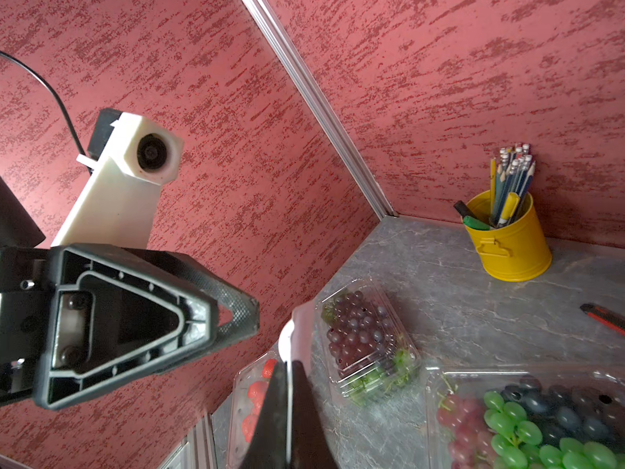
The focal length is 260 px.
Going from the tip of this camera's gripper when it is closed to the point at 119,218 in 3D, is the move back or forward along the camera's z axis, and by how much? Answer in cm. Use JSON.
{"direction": "forward", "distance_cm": 4.7}

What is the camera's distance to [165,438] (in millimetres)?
641

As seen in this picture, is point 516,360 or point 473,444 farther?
point 516,360

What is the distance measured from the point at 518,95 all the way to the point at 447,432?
416 mm

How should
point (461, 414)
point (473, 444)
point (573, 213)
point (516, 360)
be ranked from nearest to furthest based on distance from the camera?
point (473, 444)
point (461, 414)
point (516, 360)
point (573, 213)

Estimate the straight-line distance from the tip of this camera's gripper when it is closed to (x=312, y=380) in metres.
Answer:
0.525

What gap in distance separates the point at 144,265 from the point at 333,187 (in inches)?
26.24

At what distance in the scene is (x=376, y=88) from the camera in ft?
1.743

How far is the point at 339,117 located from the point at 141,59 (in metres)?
0.458

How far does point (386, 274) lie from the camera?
65.0cm

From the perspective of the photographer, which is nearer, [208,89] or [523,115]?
[523,115]

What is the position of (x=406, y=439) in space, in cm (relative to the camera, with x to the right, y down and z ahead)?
(13.3, 27.7, 40.6)

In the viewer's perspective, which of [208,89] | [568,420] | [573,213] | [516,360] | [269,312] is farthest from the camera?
[269,312]

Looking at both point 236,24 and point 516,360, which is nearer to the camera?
point 516,360

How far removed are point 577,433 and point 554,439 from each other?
0.019 metres

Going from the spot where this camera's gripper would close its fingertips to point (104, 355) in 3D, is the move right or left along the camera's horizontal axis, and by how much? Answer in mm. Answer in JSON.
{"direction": "left", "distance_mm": 83}

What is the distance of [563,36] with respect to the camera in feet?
1.009

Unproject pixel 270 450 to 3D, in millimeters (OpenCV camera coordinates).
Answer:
(-10, 47, 61)

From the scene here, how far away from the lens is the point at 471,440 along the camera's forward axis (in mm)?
322

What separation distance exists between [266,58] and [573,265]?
682 mm

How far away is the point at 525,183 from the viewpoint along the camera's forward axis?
16.14 inches

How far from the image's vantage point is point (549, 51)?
0.323 meters

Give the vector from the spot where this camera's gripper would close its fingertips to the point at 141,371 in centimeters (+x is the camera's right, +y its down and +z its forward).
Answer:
(-5.8, 0.2, 0.3)

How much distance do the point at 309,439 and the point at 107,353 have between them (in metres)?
0.103

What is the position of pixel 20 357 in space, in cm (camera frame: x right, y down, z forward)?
(-12.7, 5.0, 10.1)

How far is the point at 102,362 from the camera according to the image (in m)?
0.103

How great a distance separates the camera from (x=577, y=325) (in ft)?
1.291
